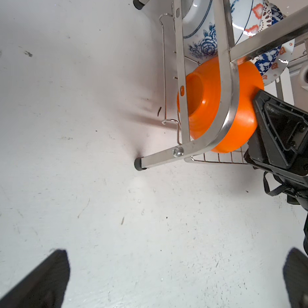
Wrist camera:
Has the plain glossy orange round bowl @ (206, 99) got more than 10 centimeters of space between it and the camera? (Y/N)
Y.
Has the spot at pixel (57, 55) got more than 30 centimeters of space between it and the camera? (Y/N)
N.
Has the spot at pixel (97, 30) got more than 50 centimeters of space between it and the camera? (Y/N)
N.
Has the spot at pixel (249, 10) got more than 50 centimeters of space between it and the camera? (Y/N)
N.
Has the spot at pixel (230, 272) got more than 70 centimeters of space between it and the camera? (Y/N)
N.
Has the spot at pixel (20, 88) got more than 10 centimeters of space between it and the camera? (Y/N)
Y.
please estimate depth for the spot at pixel (163, 210)
(in centimetres) Roughly is fine.
31
In three-dimensional space, how far apart are the spot at pixel (20, 88) and the plain glossy orange round bowl @ (206, 99) (centimetres)? Roughly is fine.
18
